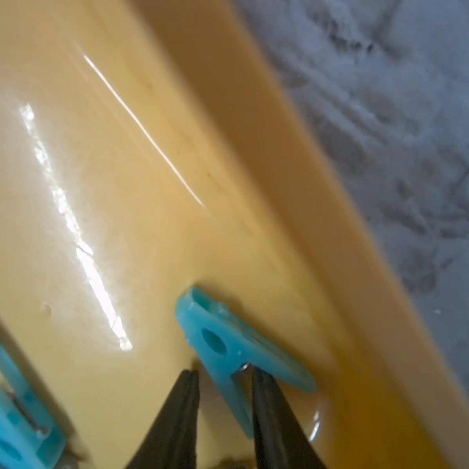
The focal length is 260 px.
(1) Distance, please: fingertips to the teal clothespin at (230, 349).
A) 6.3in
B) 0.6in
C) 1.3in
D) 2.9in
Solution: B
